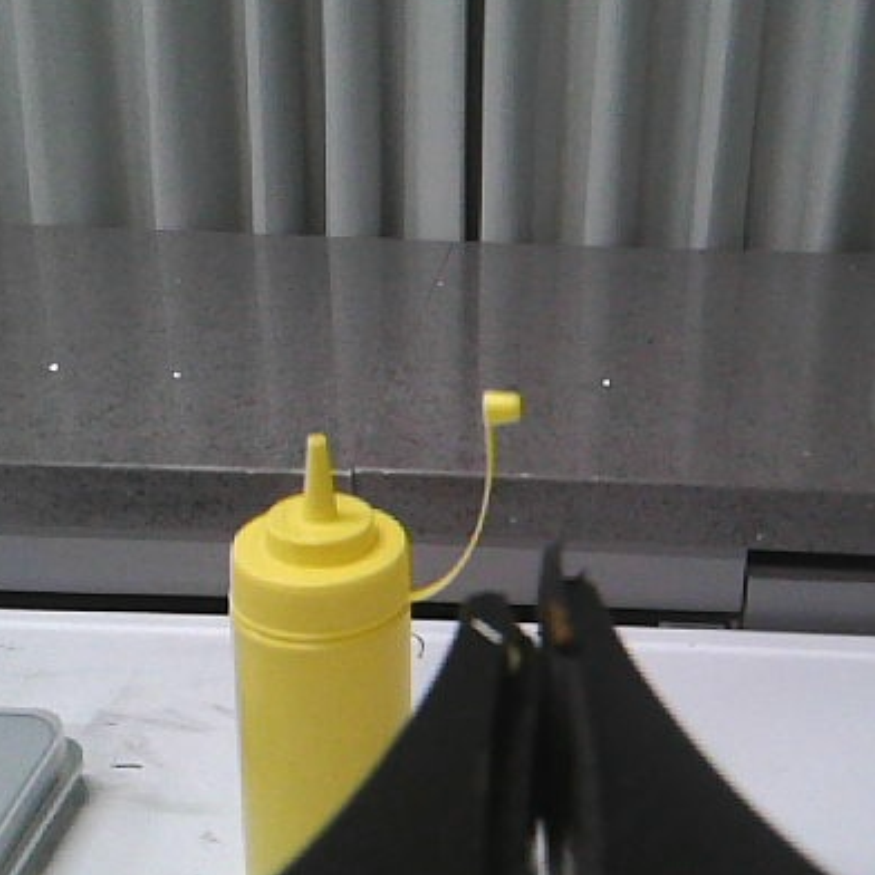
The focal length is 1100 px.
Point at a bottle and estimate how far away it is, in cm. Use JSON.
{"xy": [324, 559], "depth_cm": 36.6}
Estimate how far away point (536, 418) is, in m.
0.693
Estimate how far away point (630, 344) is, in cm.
84.7
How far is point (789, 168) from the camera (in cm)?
120.3
